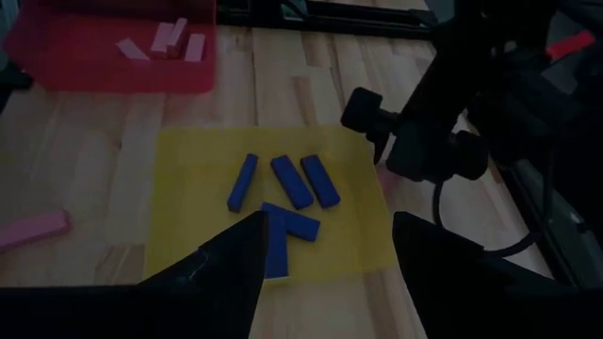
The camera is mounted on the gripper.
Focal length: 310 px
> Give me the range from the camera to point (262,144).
around 40.8 cm
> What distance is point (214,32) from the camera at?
around 50.0 cm
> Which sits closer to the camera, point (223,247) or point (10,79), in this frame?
point (223,247)
